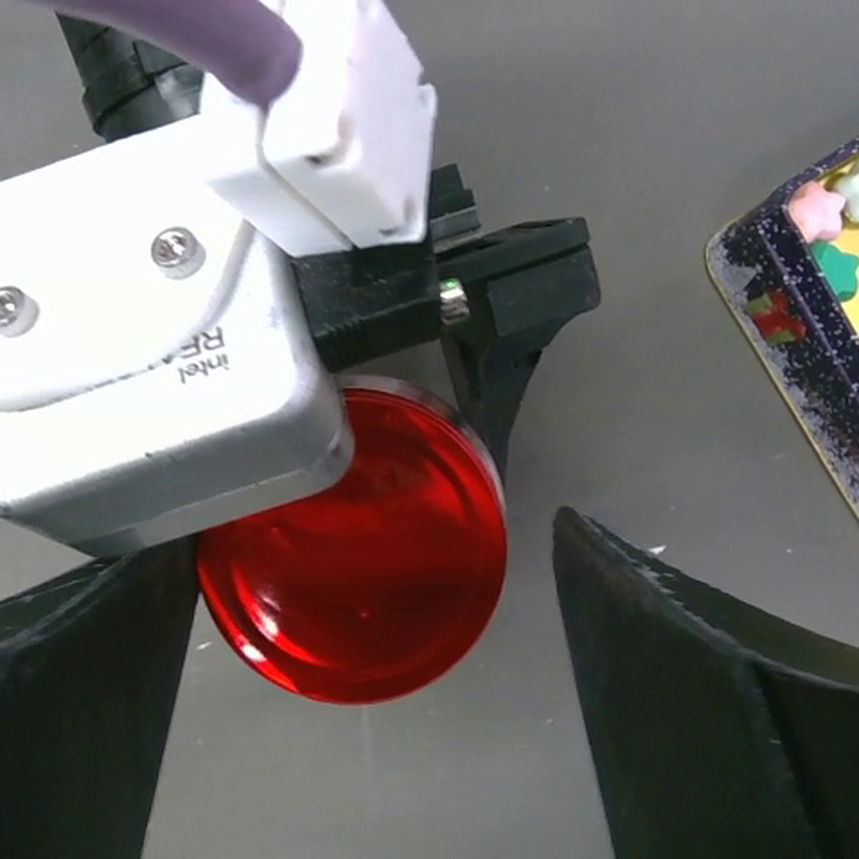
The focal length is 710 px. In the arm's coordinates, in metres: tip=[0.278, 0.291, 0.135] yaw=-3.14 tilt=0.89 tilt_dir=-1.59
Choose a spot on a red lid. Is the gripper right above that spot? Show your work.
Red lid: pixel (353, 590)
Going straight down, the gripper lands at: (377, 529)
Offset right in the image ≈ -0.005 m
Offset up in the image ≈ -0.012 m
Image right, in the arm's axes = (cos(yaw), sin(yaw)) = (cos(-3.14), sin(-3.14)) = (-1.000, -0.002)
Image up, in the arm's axes = (-sin(yaw), cos(yaw)) = (0.002, -1.000)
Move = offset right × image right + offset up × image up = -0.005 × (-1.000, -0.002) + (-0.012) × (0.002, -1.000) = (0.005, 0.012) m
Goal = tip + move = (0.278, 0.291) + (0.005, 0.012) = (0.283, 0.303) m
Length of the move = √(0.005² + 0.012²) = 0.013 m
Lined up (within 0.02 m)? 0.013 < 0.02, so yes
